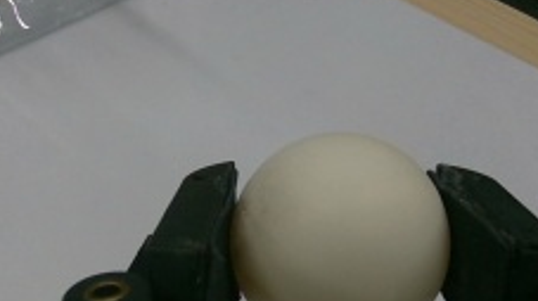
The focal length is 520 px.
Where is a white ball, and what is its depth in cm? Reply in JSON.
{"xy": [340, 240], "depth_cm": 8.0}
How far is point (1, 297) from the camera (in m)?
0.225
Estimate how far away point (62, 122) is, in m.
0.293
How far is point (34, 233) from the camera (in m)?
0.247
